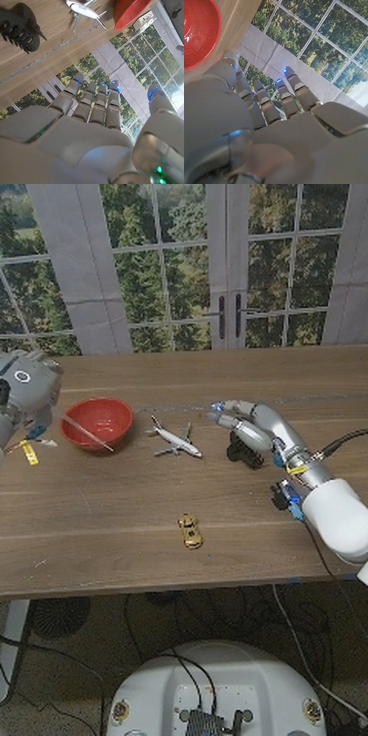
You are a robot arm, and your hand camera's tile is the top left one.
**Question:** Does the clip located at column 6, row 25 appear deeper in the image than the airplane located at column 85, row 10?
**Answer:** No.

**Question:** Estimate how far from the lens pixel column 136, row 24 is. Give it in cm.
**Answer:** About 73.4 cm.

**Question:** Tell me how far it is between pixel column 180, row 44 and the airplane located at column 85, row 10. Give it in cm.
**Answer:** About 87.7 cm.

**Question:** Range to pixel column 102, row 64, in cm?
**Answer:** About 69.8 cm.

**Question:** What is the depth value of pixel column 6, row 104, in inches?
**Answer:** About 21.3 in.

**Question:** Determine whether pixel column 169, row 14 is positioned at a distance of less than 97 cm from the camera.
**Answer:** No.

